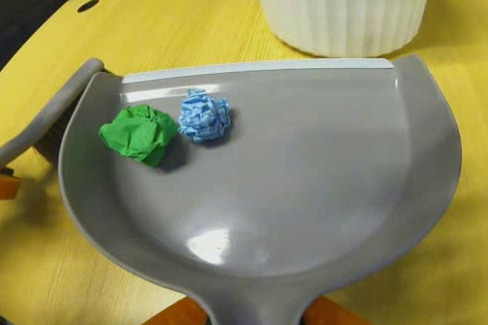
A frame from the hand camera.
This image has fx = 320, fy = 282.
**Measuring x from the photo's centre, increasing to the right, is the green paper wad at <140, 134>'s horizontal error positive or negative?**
Negative

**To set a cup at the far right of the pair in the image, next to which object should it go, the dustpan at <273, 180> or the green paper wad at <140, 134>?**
The dustpan

